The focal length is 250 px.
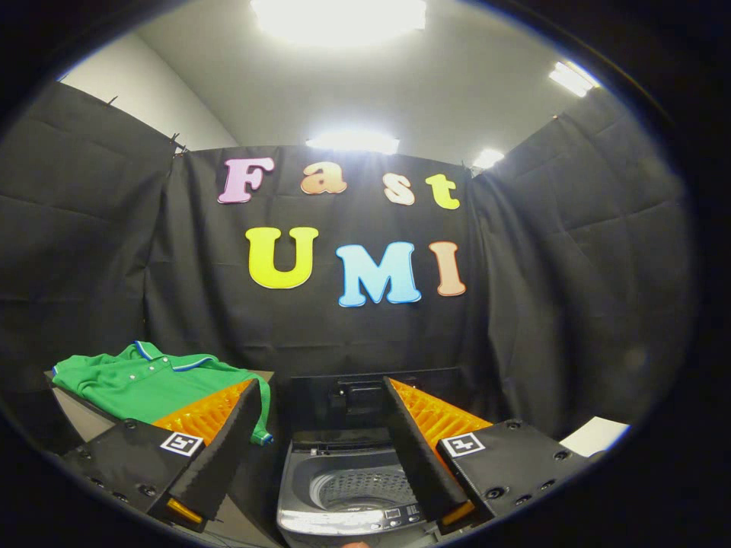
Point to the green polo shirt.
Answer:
(154,384)

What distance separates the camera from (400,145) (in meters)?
2.60

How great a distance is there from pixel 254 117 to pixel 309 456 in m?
2.94

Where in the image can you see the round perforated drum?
(359, 486)

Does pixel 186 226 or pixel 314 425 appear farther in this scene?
pixel 186 226

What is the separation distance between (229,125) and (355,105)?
1.34 metres

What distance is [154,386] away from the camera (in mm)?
223

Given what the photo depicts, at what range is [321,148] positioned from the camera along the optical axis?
4.028 feet

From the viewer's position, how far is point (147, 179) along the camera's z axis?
28.97 inches

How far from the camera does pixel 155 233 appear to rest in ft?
2.70

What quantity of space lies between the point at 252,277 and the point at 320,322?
365mm

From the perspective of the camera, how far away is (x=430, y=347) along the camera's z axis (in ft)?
3.46

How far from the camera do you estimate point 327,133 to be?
2.35m

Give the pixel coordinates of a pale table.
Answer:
(78, 415)

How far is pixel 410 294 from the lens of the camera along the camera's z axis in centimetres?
107.5

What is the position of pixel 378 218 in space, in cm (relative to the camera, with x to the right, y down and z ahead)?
(6.7, -29.7, 114.9)

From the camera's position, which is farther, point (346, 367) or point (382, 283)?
point (382, 283)

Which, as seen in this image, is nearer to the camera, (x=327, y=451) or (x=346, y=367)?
(x=327, y=451)

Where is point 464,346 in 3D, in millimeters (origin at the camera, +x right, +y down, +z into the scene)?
(499, 397, 1112)

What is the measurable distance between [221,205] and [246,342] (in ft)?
2.42
